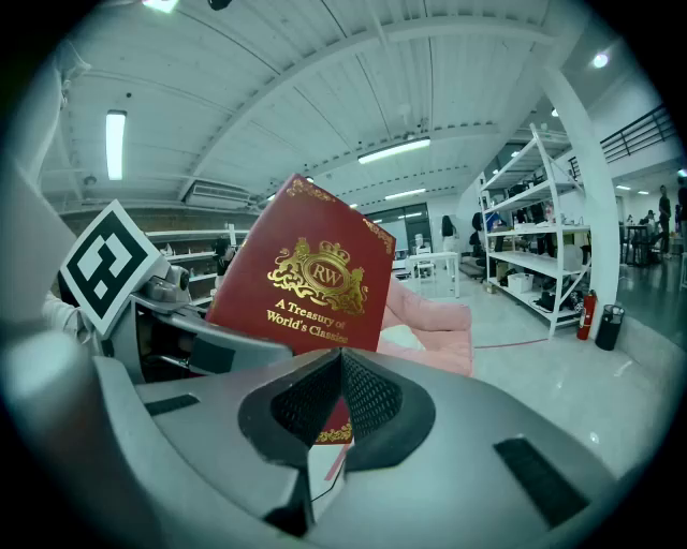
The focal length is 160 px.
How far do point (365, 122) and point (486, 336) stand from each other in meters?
2.800

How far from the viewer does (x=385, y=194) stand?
429.0cm

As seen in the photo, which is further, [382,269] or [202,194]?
[202,194]

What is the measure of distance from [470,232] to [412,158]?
2993 millimetres

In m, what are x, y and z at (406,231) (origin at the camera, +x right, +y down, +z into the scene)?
(1.782, -1.245, 4.629)

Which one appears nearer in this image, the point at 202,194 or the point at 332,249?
the point at 332,249

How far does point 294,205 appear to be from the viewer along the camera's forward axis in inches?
6.53

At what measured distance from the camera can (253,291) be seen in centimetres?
13.4

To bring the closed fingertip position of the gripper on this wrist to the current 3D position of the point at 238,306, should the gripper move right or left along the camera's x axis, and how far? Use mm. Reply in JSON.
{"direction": "left", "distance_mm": 87}

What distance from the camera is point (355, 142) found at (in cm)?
210.3

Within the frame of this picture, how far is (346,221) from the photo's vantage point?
0.196 m

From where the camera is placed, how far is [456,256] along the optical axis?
2.132 m

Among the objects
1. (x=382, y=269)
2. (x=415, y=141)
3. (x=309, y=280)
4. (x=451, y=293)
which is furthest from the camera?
(x=451, y=293)

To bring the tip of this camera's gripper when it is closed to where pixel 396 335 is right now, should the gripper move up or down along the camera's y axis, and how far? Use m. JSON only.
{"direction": "down", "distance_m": 0.259}

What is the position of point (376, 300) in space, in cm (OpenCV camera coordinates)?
(3.7, 3.6, 20.2)

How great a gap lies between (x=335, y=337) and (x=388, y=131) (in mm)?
2778

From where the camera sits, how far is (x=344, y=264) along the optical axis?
183mm

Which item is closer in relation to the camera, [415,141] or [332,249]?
[332,249]

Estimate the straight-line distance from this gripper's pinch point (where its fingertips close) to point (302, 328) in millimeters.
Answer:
56

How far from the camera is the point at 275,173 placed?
2.602 metres

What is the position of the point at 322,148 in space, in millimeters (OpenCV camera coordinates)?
(-374, -1939, 2170)

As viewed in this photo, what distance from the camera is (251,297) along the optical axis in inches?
5.21

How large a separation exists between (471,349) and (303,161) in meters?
3.201

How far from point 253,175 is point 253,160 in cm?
47.7

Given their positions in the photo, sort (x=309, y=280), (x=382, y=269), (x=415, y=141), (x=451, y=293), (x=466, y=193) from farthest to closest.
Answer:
(x=466, y=193) → (x=451, y=293) → (x=415, y=141) → (x=382, y=269) → (x=309, y=280)

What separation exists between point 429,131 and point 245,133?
2.554 metres

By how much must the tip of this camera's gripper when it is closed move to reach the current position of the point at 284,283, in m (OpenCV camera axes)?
(-0.051, -0.043, 0.042)
